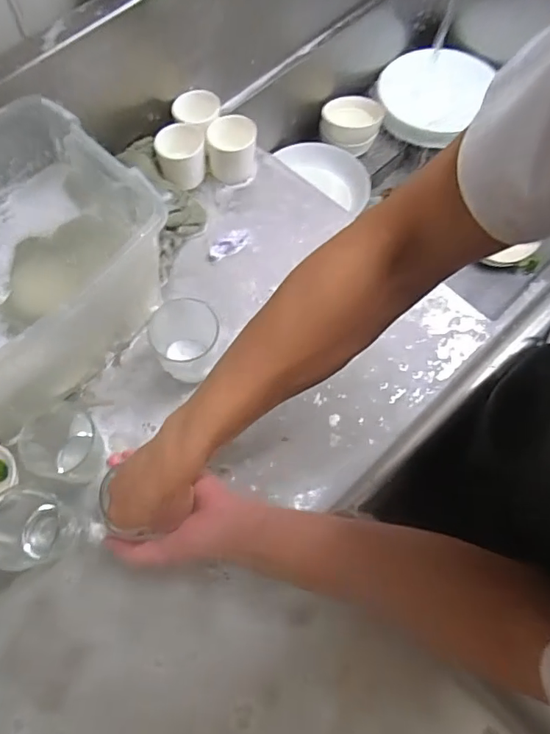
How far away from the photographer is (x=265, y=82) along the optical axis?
84.0 cm

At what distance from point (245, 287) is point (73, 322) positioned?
274 millimetres

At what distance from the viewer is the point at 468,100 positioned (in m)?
1.09

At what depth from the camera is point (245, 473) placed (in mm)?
571

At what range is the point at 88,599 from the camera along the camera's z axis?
1.666 feet

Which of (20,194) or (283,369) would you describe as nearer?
(283,369)

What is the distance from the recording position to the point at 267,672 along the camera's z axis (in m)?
0.49

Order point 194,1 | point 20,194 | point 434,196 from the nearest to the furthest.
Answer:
1. point 434,196
2. point 20,194
3. point 194,1

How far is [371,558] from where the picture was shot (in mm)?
404

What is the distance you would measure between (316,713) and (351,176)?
0.87 meters

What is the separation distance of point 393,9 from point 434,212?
899 mm

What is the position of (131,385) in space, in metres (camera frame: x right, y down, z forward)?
(-0.188, 0.022, 0.605)

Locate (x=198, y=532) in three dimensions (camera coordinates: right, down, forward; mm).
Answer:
(-73, 145, 429)

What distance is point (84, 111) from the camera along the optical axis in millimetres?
681

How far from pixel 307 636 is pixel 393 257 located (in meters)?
0.38

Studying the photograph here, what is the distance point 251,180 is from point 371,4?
1.529ft

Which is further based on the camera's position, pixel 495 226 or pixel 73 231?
pixel 73 231

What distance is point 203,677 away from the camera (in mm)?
489

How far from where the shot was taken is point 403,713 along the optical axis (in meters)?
0.49

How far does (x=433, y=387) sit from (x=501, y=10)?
2.963 feet

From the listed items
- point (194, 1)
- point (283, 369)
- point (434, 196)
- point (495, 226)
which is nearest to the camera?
point (495, 226)

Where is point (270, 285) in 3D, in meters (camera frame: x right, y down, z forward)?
(-0.017, -0.112, 0.677)

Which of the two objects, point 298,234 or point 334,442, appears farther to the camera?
point 298,234
